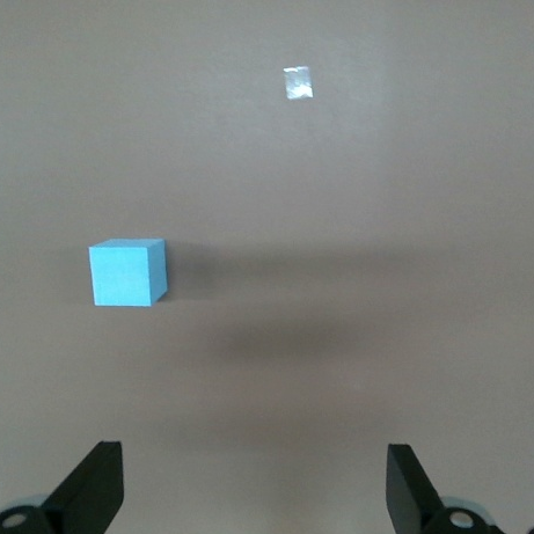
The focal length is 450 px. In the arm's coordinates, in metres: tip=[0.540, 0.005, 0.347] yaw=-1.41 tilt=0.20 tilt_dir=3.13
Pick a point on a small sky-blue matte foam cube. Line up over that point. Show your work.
Small sky-blue matte foam cube: at (127, 267)
Where the gripper would land: (285, 251)
Error right in the picture ≈ -0.158 m
Error up in the picture ≈ -0.002 m
Picture right, in the arm's axes = (cos(yaw), sin(yaw)) = (cos(-1.41), sin(-1.41)) = (0.160, -0.987)
Picture up, in the arm's axes = (-sin(yaw), cos(yaw)) = (0.987, 0.160)
Move = error right · picture right + error up · picture up = -0.158 · (0.160, -0.987) + (-0.002) · (0.987, 0.160) = (-0.027, 0.156) m
New position = tip + move = (0.540, 0.005) + (-0.027, 0.156) = (0.513, 0.161) m
Length of the move = √((-0.027)² + 0.156²) = 0.158 m
Lined up before moving (within 0.02 m)? 0.158 ≥ 0.02, so no
